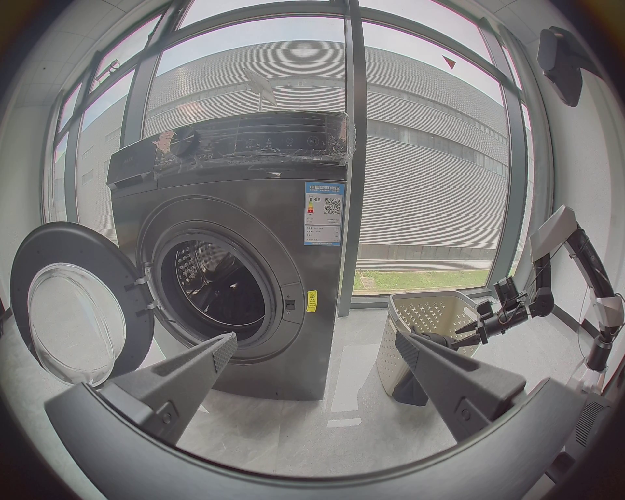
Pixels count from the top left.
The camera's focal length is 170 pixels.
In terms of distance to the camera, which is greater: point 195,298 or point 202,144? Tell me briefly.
I think point 195,298.
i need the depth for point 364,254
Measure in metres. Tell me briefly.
1.008 meters from the camera.
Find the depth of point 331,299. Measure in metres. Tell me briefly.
Roughly 0.339 meters from the viewpoint.
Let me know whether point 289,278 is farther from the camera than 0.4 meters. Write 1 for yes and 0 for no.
0
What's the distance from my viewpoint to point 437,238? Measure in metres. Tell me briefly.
The depth is 0.967 meters.
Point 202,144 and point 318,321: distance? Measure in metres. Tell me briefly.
I'd say 0.419 meters.
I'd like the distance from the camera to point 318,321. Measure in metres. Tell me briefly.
I'd estimate 0.357 meters.
